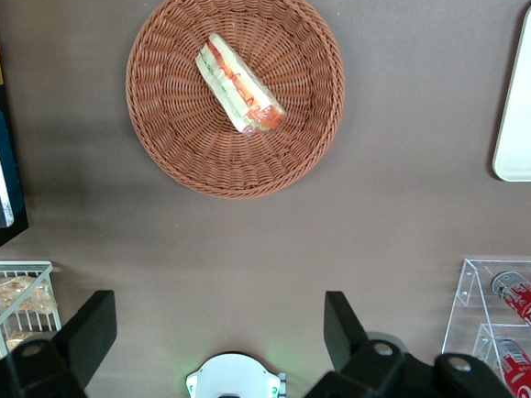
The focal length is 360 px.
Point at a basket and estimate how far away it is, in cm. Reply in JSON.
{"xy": [174, 141], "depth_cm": 53.6}
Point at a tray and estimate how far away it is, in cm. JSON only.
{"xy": [520, 105], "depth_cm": 51.3}
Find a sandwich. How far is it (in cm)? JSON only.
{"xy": [237, 86], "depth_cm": 42.8}
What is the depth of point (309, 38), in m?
0.465
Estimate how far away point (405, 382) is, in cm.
9.8
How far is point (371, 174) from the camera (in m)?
0.563
